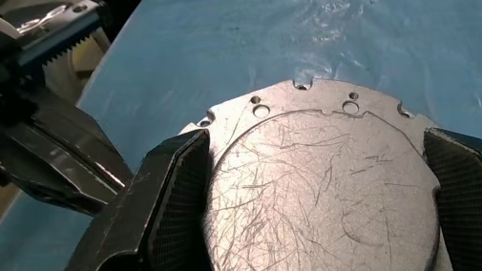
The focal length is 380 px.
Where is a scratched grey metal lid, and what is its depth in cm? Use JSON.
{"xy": [322, 229], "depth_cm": 7.6}
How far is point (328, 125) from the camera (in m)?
0.097
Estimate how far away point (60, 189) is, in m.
0.118
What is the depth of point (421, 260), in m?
0.072
